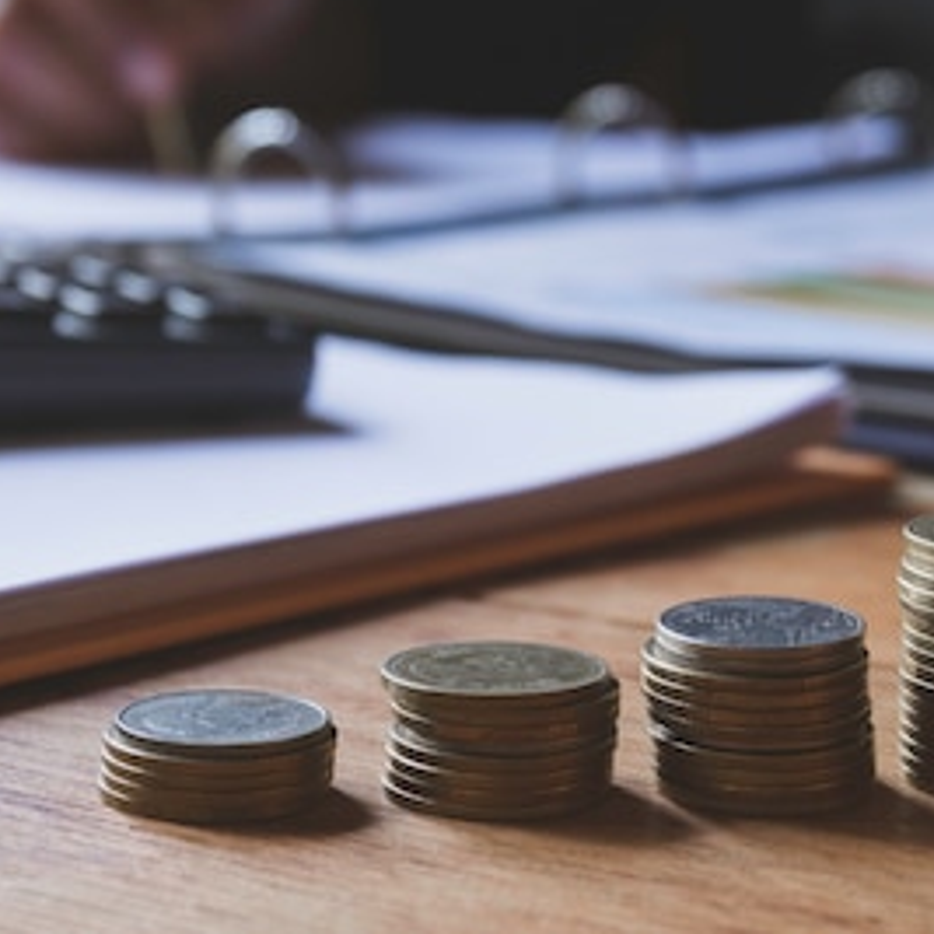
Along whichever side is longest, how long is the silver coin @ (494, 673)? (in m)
0.021
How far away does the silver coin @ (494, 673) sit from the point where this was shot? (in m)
0.357
